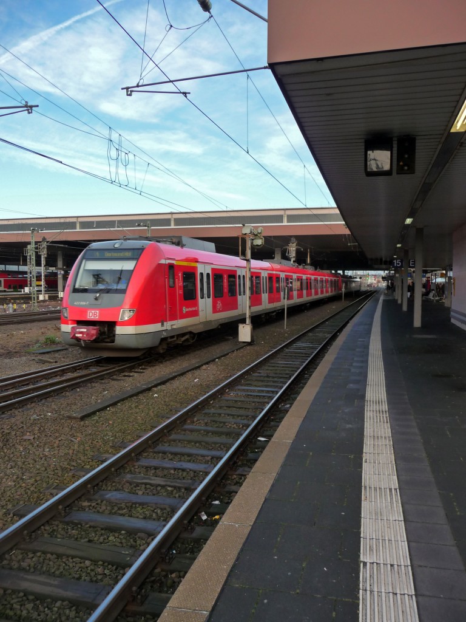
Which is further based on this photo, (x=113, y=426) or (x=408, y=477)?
(x=113, y=426)

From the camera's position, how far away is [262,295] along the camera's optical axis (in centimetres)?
1916

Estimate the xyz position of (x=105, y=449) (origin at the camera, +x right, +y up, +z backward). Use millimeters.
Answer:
(-1512, -1634, -5301)

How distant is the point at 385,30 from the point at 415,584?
442 centimetres

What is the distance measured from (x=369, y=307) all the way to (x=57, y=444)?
1183 inches

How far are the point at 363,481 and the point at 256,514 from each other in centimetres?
112

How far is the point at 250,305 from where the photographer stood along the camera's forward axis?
57.2 feet

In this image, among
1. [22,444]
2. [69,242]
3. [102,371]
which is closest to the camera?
[22,444]

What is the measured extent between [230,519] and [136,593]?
2.74 feet

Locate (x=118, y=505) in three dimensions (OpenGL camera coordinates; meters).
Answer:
(-1.02, -1.73, -4.00)

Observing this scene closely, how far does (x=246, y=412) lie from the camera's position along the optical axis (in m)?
6.78

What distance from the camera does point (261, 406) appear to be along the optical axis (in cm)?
706

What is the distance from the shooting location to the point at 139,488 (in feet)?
14.1

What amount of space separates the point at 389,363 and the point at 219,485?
6428mm

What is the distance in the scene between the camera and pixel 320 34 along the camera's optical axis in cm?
426

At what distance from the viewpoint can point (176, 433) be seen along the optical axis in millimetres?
5832

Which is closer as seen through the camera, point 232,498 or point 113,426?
point 232,498

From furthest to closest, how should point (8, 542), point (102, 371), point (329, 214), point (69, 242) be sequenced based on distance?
1. point (69, 242)
2. point (329, 214)
3. point (102, 371)
4. point (8, 542)

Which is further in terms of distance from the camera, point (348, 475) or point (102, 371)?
point (102, 371)

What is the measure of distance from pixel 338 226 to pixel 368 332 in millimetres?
21225

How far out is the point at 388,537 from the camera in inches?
120

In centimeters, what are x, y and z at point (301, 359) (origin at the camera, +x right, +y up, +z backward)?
(171, -121, -1111)

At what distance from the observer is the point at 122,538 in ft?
11.5
